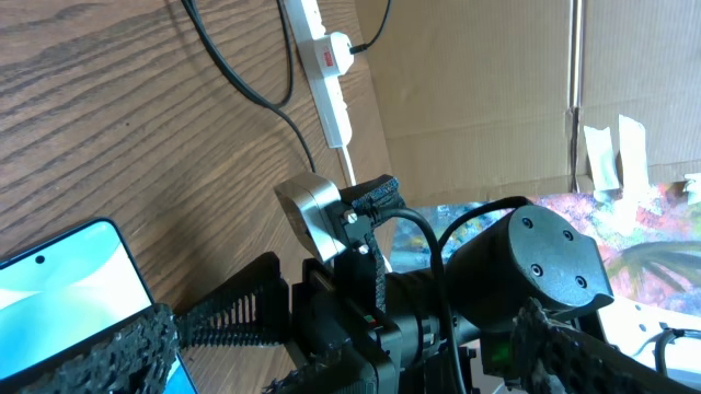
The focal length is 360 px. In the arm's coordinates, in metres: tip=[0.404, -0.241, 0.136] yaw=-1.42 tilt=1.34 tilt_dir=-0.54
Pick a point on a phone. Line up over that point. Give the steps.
Phone: at (73, 289)
Going straight down, the gripper lands at: (12, 326)
Error right in the image ≈ 0.019 m
Error up in the image ≈ 0.016 m
Image right, in the arm's axes = (cos(yaw), sin(yaw)) = (cos(-1.42), sin(-1.42)) = (0.150, -0.989)
Image up, in the arm's axes = (-sin(yaw), cos(yaw)) = (0.989, 0.150)
Move = error right × image right + error up × image up = 0.019 × (0.150, -0.989) + 0.016 × (0.989, 0.150) = (0.019, -0.016) m
Target = tip + move = (0.404, -0.241) + (0.019, -0.016) = (0.423, -0.257) m
Length of the move = √(0.019² + (-0.016)²) = 0.025 m
Lined up to begin with (within 0.02 m)? 0.025 ≥ 0.02, so no
